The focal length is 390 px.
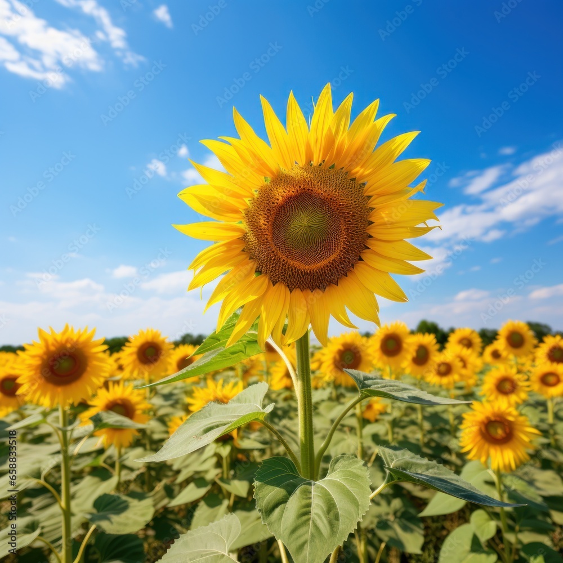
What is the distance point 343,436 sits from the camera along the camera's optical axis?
5.13 meters

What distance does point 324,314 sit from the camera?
1.94m

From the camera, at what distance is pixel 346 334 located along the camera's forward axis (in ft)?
21.6

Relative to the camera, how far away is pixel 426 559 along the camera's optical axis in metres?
5.07

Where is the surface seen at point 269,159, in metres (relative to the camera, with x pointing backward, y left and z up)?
(-1.89, 0.06, 0.59)

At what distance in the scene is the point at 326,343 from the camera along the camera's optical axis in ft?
6.34

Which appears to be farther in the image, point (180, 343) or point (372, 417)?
point (180, 343)

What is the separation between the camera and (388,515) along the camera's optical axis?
15.1 ft

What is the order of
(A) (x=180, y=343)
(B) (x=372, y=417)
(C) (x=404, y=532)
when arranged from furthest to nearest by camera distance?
(A) (x=180, y=343) > (B) (x=372, y=417) > (C) (x=404, y=532)

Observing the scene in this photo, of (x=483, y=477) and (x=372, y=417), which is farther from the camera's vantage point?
(x=372, y=417)

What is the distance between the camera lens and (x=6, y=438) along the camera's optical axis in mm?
3900

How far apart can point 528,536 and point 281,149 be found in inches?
194

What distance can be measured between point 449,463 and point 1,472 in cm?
631

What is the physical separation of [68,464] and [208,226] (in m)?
2.98

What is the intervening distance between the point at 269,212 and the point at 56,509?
13.0 feet

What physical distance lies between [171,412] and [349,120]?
5482 mm

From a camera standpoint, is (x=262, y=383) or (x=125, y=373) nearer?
(x=262, y=383)

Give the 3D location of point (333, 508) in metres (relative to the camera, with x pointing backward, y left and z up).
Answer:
(-1.34, -0.18, -0.78)

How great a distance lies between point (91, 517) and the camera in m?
3.40

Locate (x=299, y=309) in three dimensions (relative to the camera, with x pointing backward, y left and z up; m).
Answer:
(-1.91, -0.09, -0.14)

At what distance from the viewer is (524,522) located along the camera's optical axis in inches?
166

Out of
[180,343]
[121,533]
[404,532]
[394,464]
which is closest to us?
[394,464]

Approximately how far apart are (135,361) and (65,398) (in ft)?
7.73
